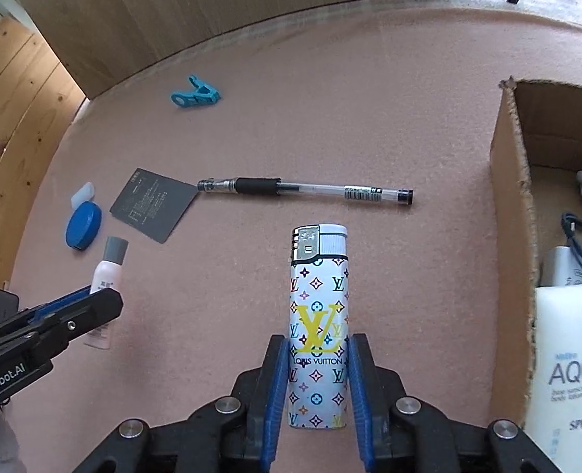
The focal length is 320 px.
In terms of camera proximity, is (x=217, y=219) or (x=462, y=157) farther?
(x=217, y=219)

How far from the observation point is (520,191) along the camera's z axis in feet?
0.310

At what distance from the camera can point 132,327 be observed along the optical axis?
0.689 ft

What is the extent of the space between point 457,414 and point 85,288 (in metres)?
0.230

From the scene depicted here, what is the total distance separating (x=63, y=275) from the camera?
27.2 centimetres

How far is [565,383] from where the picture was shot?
72mm

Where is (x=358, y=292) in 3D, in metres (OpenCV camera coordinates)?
(0.035, 0.029, 0.163)

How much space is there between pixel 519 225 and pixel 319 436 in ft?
0.445

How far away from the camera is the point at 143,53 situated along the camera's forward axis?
0.372 meters

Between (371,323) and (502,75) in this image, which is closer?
(371,323)

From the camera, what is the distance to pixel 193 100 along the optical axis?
282mm

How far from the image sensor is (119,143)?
12.65 inches

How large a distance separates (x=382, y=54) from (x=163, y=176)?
211mm

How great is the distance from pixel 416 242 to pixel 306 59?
19.8cm

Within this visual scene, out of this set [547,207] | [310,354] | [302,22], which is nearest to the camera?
[310,354]

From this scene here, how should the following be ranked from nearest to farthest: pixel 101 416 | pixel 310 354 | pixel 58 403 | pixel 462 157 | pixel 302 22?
pixel 310 354
pixel 462 157
pixel 101 416
pixel 58 403
pixel 302 22

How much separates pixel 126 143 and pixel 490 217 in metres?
0.346

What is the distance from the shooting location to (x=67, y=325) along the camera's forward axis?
0.135 m

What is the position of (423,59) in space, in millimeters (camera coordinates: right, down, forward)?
(103, -146, 214)

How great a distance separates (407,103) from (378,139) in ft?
0.130

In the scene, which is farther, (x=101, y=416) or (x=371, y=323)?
(x=101, y=416)

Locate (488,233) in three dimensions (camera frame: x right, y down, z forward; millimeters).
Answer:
(106, -3, 149)

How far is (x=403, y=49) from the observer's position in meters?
0.226
